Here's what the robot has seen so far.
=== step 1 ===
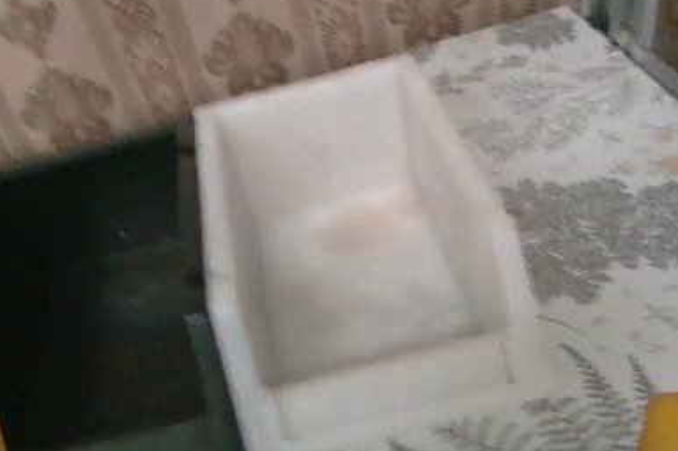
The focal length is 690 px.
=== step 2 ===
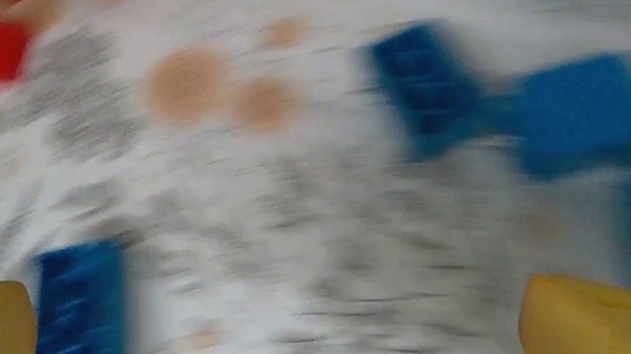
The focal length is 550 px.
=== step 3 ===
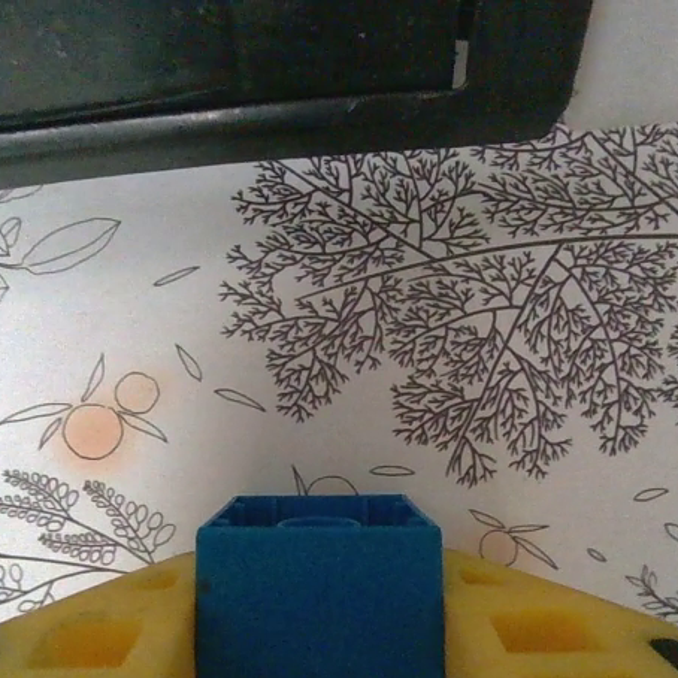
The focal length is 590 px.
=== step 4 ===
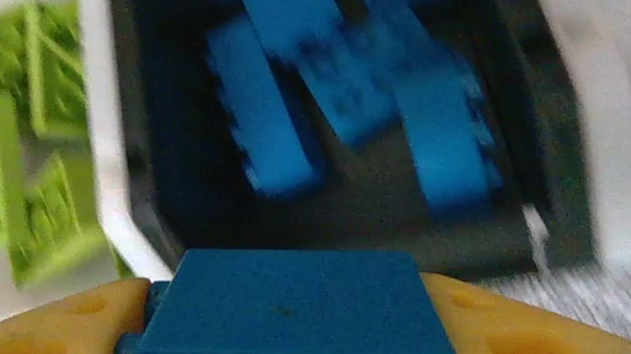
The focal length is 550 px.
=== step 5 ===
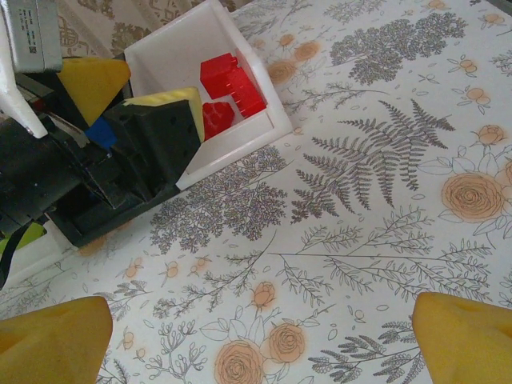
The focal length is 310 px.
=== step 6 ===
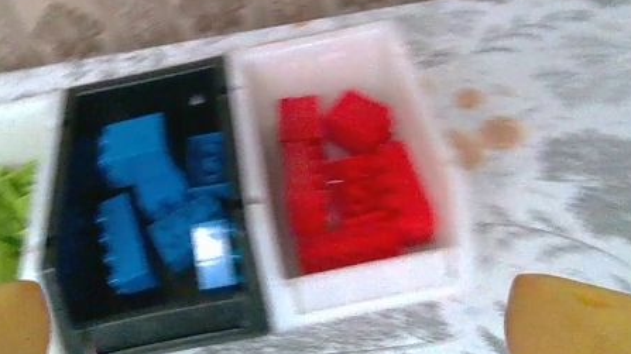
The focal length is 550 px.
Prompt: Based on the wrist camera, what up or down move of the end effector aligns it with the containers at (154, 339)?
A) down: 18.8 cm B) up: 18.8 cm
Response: A) down: 18.8 cm

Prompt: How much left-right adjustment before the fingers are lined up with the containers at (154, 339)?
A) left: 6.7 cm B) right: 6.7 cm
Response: A) left: 6.7 cm

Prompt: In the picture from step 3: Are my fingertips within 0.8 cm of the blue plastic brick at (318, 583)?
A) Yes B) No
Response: B) No

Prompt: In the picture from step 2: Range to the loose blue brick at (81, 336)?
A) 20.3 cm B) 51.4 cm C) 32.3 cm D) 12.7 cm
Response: A) 20.3 cm

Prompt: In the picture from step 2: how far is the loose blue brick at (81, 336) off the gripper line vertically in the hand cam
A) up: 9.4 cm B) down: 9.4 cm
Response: B) down: 9.4 cm

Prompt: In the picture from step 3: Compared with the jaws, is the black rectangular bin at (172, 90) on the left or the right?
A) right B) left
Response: B) left

